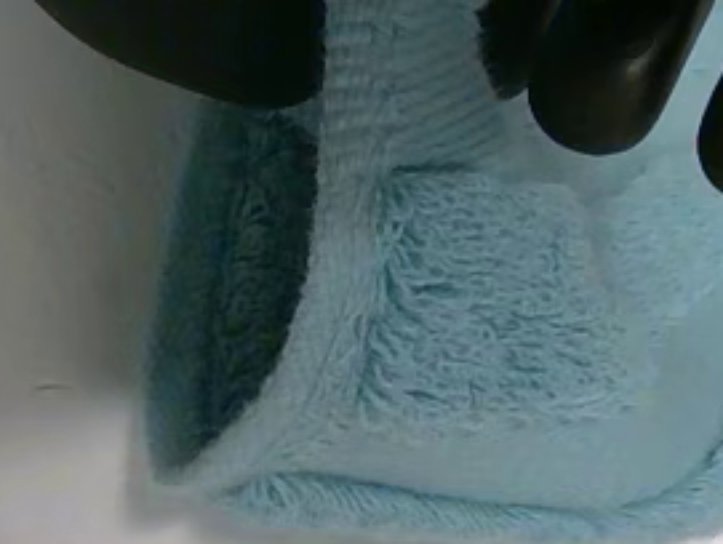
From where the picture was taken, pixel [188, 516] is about 12.4 cm away.
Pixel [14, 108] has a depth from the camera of 13.0 cm.
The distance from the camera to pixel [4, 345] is 11.9 cm.
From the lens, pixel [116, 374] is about 12.5 cm away.
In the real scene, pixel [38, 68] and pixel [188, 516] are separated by 5.8 cm, point to point.
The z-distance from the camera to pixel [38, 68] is 13.4 cm.
